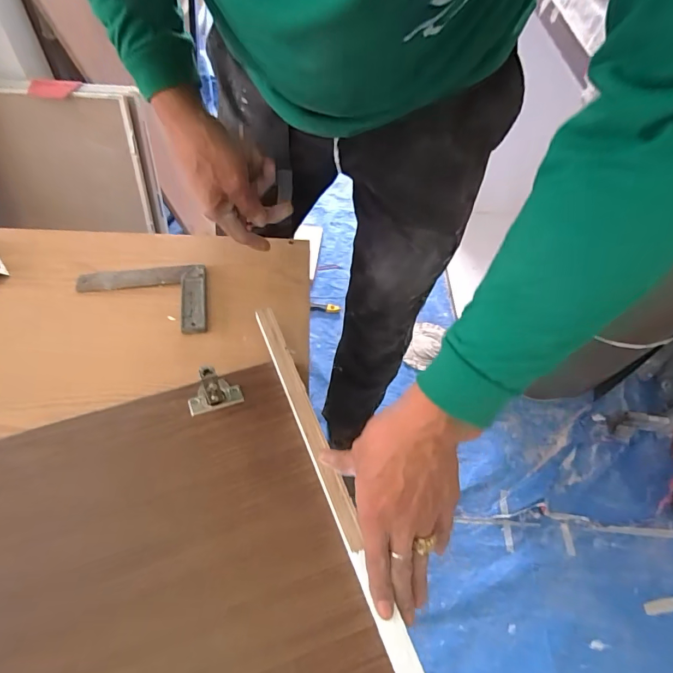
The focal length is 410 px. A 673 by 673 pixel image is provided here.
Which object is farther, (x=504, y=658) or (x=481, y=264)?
(x=481, y=264)

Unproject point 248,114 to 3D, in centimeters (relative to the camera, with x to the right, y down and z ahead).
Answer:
(-13.1, -30.7, 61.5)

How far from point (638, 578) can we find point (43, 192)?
1.779 meters

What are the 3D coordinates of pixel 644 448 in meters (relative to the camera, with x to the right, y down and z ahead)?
(0.876, 0.336, 1.231)

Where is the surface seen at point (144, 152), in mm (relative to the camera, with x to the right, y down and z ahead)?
(-491, -452, 1053)

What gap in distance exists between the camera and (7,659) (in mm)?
290

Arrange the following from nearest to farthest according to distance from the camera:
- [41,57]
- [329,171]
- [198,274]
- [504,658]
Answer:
[198,274] < [329,171] < [504,658] < [41,57]

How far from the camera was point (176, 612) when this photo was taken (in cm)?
33.1

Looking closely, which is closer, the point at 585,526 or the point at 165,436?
the point at 165,436

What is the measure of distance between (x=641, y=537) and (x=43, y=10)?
193.2 cm

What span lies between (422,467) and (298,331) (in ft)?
0.957

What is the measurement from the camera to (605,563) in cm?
102.8

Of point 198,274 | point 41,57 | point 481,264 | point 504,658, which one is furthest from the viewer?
point 481,264

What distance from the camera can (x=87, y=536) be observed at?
36.2cm

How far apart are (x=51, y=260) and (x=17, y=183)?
0.569 meters

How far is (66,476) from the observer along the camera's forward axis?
15.40 inches

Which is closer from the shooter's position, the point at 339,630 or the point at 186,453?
the point at 339,630

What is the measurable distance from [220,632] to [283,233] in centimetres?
62.3

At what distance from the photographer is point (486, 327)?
11.58 inches

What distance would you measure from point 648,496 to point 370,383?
0.891m

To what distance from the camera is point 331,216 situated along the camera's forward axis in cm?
168.9

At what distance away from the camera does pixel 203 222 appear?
1.472 m

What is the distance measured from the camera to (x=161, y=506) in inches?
15.20
